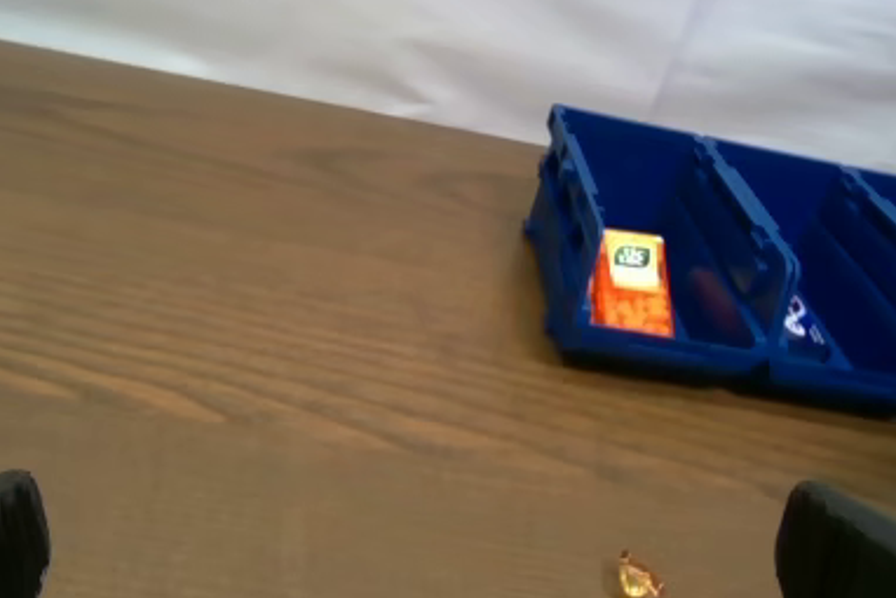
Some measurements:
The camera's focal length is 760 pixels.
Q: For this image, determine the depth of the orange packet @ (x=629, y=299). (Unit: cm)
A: 38.5cm
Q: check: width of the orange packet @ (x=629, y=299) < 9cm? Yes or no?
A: yes
